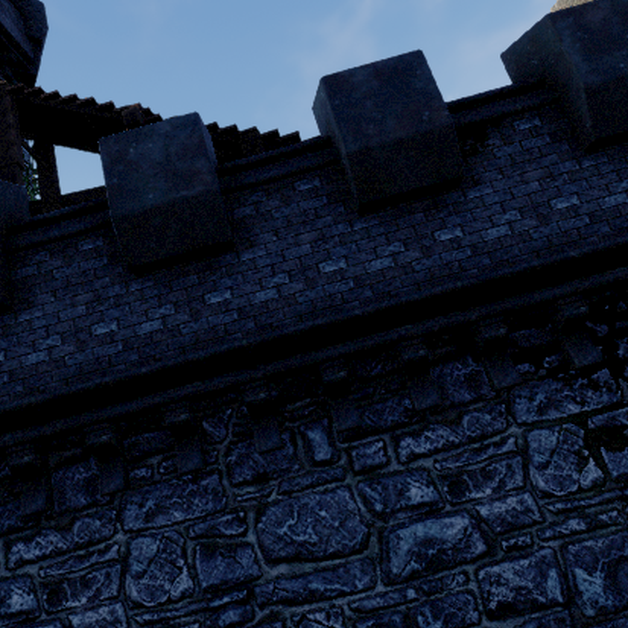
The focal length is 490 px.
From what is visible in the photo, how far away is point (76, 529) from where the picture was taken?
5.84m

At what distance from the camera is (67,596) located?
18.5 feet

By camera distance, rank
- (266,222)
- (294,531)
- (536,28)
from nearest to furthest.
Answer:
(294,531), (266,222), (536,28)

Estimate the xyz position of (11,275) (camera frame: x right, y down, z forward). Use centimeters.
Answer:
(-405, -51, 622)

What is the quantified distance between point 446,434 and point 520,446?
2.87 feet

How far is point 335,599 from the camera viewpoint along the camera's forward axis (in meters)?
5.62

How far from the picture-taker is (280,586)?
566 centimetres

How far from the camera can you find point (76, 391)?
226 inches

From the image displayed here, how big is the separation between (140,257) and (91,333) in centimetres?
116

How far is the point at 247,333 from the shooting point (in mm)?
5961

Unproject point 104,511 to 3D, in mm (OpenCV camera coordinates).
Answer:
(-2635, 2465, 5893)

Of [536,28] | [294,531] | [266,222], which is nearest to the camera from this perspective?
[294,531]

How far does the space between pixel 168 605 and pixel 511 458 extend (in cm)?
445

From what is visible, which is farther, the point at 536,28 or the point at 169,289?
the point at 536,28

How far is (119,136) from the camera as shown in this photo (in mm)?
6156

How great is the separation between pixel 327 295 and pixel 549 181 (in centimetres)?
319

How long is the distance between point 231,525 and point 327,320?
2755 mm

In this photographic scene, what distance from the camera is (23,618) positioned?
18.3 feet

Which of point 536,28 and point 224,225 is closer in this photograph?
point 224,225

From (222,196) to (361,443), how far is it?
12.0 feet

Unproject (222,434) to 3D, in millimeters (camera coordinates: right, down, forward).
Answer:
(-1178, 1526, 6127)

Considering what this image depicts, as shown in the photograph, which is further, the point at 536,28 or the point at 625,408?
the point at 536,28

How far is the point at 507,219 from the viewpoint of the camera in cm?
630
